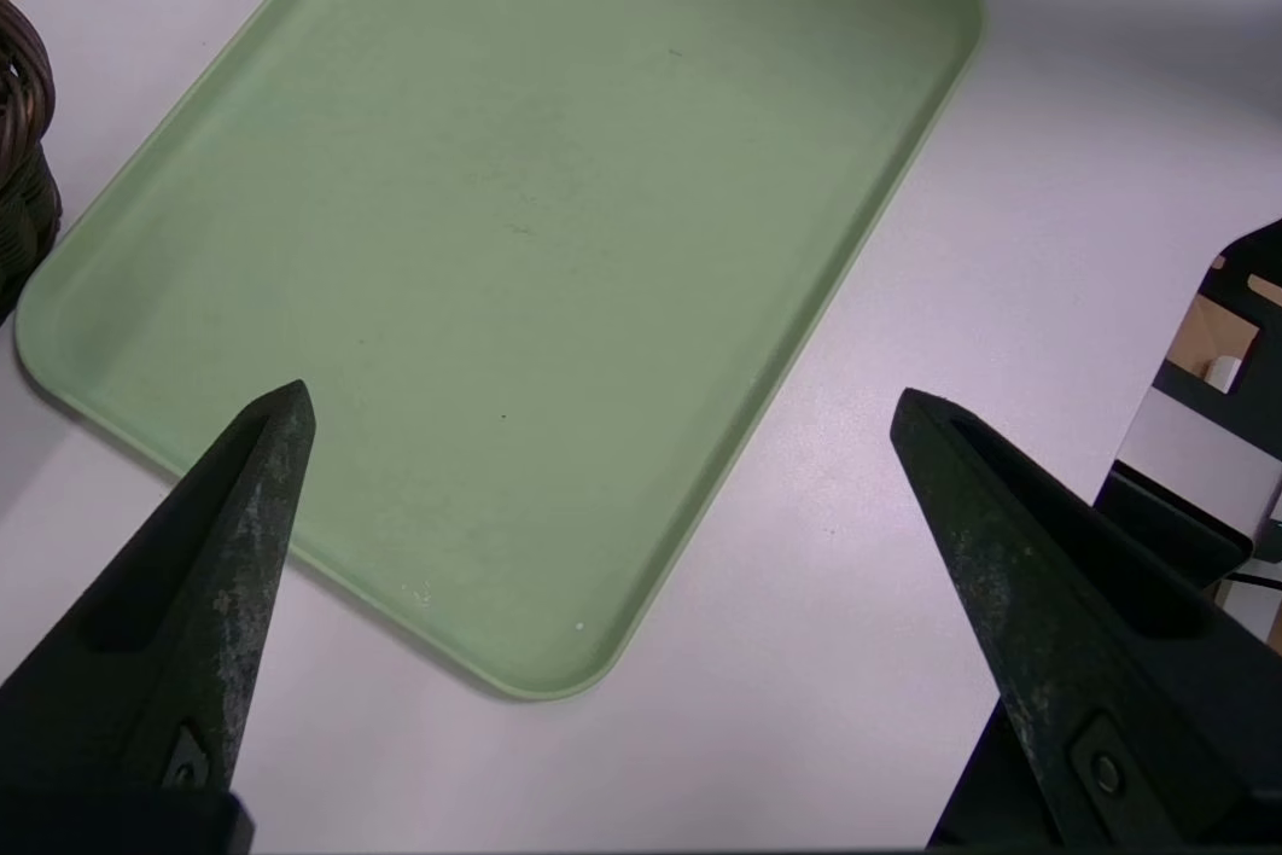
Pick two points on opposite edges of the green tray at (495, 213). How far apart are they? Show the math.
Real size ≈ 27.2 cm
Opposite edges: (230, 45), (784, 372)
Size in pixels = √((784 - 230)² + (372 - 45)²) = 643 px
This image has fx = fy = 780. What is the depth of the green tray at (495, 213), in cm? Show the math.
Depth = focal length · real size / size in pixels = 780 · 27.2 / 643 = 33.0 cm
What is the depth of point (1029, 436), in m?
0.329
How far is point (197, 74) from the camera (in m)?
0.335
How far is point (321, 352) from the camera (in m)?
0.314
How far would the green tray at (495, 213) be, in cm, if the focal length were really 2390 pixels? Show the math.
Depth = focal length · real size / size in pixels = 2390 · 27.2 / 643 = 101.1 cm
